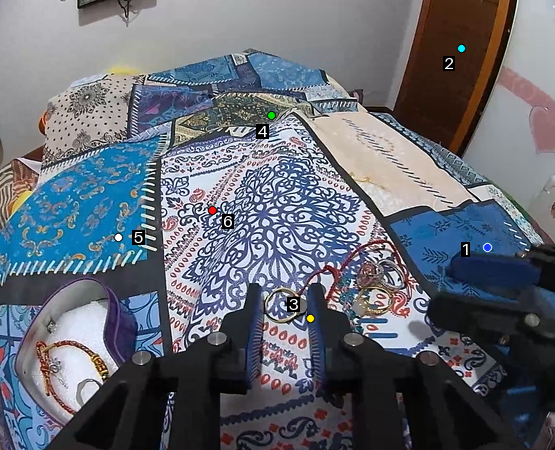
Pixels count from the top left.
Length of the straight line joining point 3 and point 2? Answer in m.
1.993 m
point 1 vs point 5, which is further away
Point 5
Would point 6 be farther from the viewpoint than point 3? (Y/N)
Y
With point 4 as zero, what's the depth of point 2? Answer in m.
0.637 m
